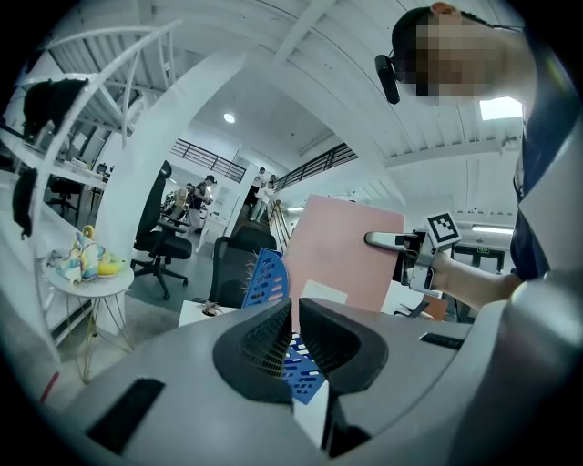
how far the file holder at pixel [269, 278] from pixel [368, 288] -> 21.3 cm
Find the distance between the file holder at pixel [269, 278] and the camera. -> 30.7 cm
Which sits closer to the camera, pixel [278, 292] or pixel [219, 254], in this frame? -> pixel [278, 292]
